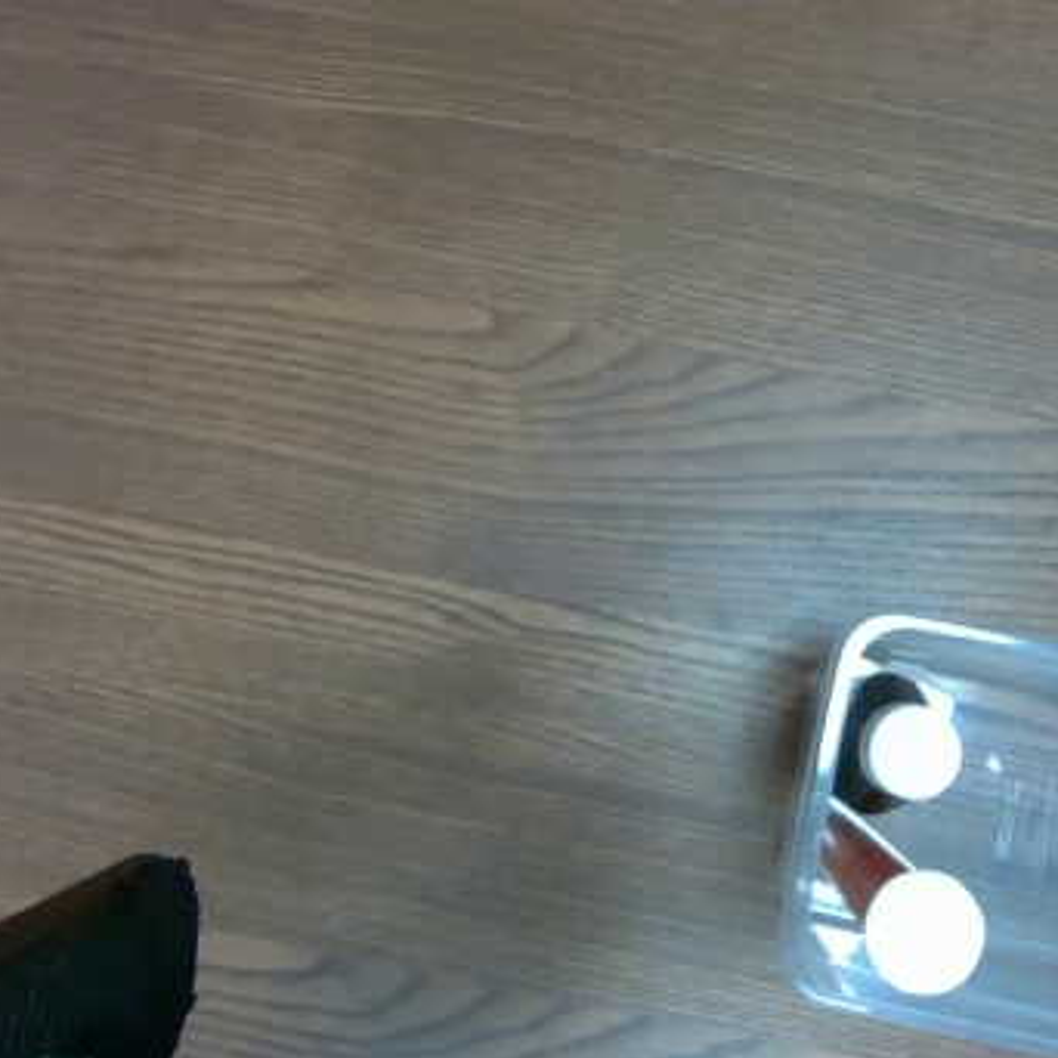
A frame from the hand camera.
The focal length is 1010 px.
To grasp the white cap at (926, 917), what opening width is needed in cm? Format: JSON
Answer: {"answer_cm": 3.4}
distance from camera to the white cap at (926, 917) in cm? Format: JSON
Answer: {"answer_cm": 28.7}
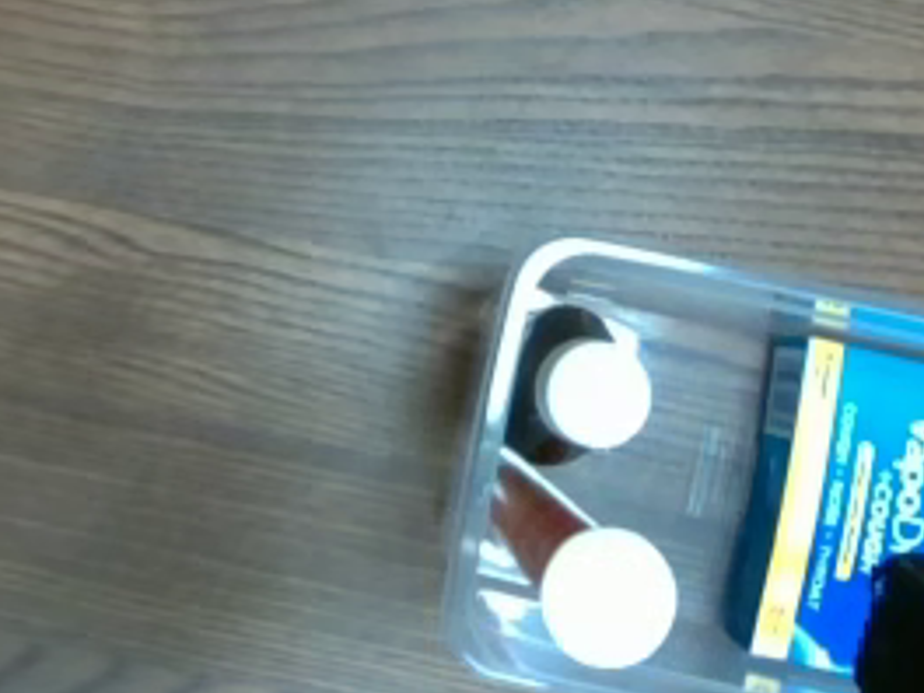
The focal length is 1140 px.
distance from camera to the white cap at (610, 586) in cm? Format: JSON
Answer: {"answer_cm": 28.6}
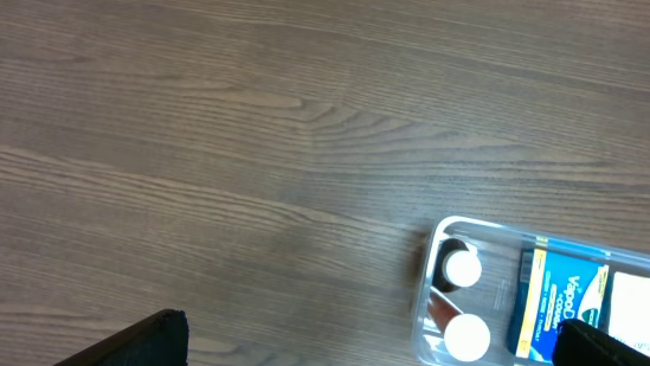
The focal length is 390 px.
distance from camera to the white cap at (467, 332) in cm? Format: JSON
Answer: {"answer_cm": 28.7}
